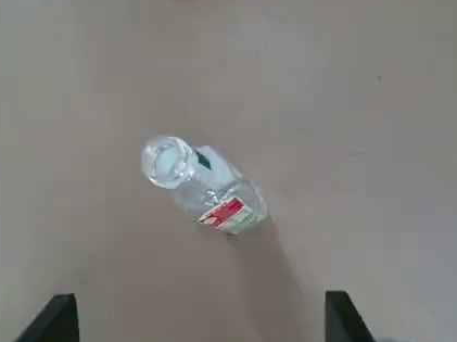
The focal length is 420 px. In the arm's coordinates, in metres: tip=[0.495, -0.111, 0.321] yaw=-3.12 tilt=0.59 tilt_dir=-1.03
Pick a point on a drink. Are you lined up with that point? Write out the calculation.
Drink: at (208, 188)
Where the gripper would land: (319, 308)
Offset right in the image ≈ -0.067 m
Offset up in the image ≈ 0.096 m
Image right, in the arm's axes = (cos(yaw), sin(yaw)) = (cos(-3.12), sin(-3.12)) = (-1.000, -0.022)
Image up, in the arm's axes = (-sin(yaw), cos(yaw)) = (0.022, -1.000)
Move = offset right × image right + offset up × image up = -0.067 × (-1.000, -0.022) + 0.096 × (0.022, -1.000) = (0.069, -0.095) m
Target = tip + move = (0.495, -0.111) + (0.069, -0.095) = (0.564, -0.206) m
Length of the move = √(0.069² + (-0.095)²) = 0.117 m
Lined up (within 0.02 m)? 0.117 ≥ 0.02, so no
